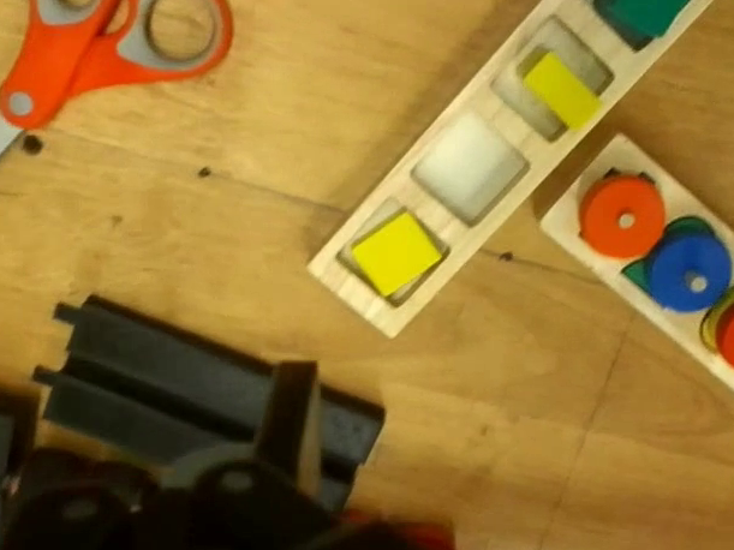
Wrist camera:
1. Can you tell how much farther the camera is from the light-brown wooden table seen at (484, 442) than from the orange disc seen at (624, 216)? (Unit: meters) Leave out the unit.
0.064
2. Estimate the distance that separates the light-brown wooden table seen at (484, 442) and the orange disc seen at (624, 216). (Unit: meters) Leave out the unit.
0.137
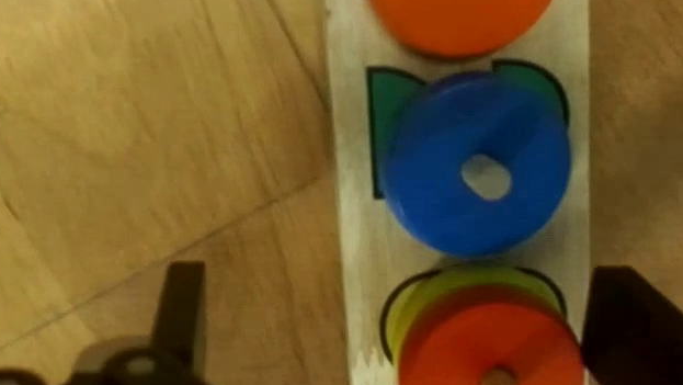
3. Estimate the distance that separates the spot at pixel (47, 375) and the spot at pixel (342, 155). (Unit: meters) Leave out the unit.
0.091
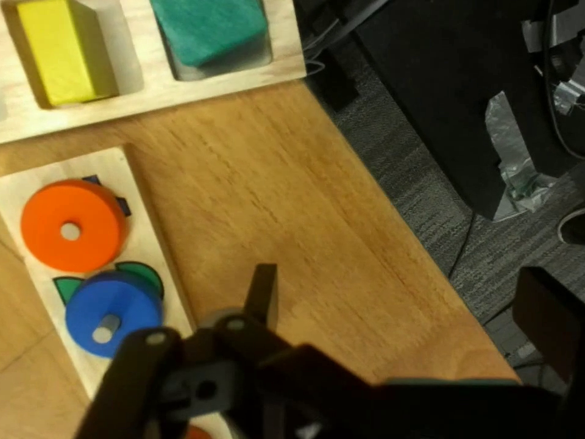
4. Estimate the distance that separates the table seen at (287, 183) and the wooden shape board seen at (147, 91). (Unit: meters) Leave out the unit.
0.068
